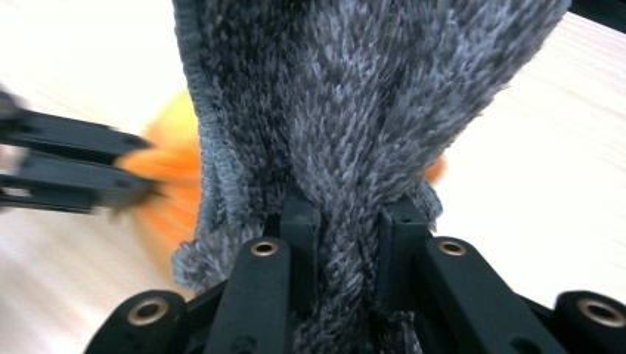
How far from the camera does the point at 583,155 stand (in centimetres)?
26.7

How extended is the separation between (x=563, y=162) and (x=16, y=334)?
398 millimetres

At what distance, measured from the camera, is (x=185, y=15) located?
0.238 ft

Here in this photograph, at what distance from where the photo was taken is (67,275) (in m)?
0.200

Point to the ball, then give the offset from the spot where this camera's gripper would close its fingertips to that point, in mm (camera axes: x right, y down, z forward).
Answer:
[173,192], offset (-89, 3, 73)

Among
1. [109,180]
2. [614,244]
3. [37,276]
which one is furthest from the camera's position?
[614,244]

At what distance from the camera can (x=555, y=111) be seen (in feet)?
0.947

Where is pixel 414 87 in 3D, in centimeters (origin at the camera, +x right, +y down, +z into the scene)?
(2.2, -2.0, 7.1)

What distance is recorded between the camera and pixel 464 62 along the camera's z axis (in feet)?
0.211

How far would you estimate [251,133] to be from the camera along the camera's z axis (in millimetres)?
86

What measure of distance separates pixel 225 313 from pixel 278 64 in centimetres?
5.9

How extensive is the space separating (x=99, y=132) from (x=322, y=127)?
15.9 cm

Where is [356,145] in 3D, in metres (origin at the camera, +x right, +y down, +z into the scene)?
(0.011, -0.008, 0.077)

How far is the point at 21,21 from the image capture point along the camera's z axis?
11.67 inches

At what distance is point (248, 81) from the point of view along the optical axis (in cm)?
8.1

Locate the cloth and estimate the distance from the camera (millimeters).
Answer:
(355, 95), 74 millimeters

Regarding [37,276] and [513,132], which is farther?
[513,132]

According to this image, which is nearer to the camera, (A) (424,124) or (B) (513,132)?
(A) (424,124)

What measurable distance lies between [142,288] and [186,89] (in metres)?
0.161
